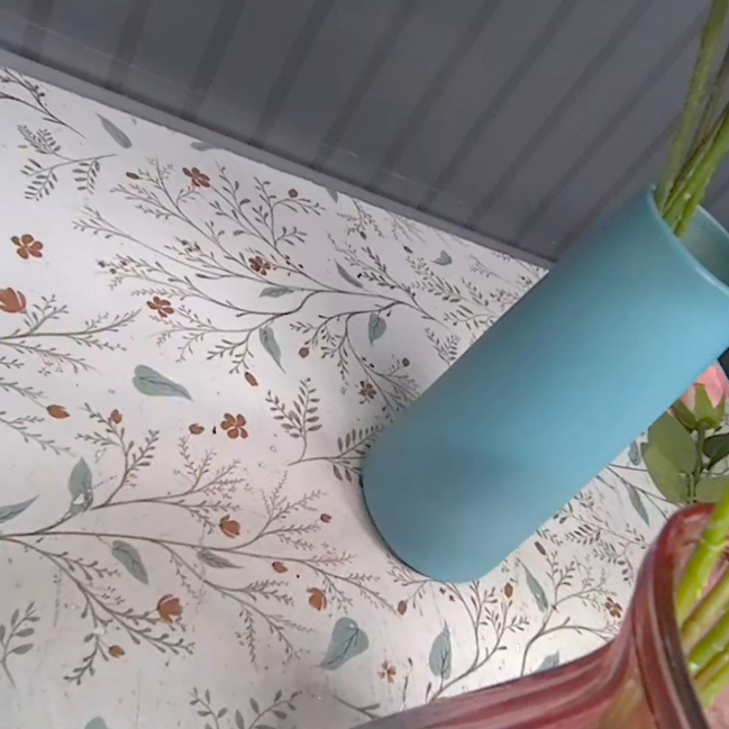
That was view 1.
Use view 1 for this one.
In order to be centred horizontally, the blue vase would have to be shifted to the left.
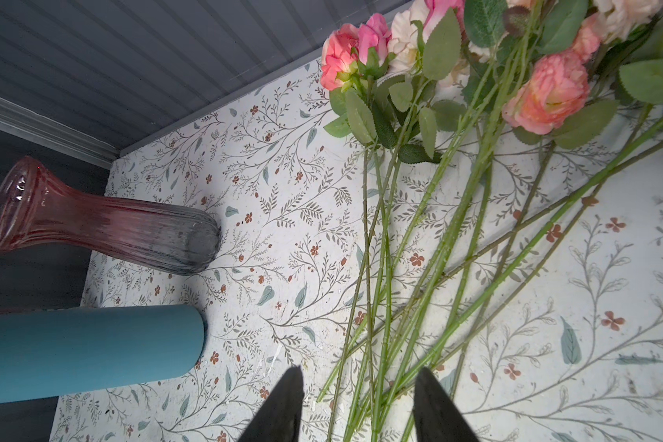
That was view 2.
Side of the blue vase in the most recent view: left.
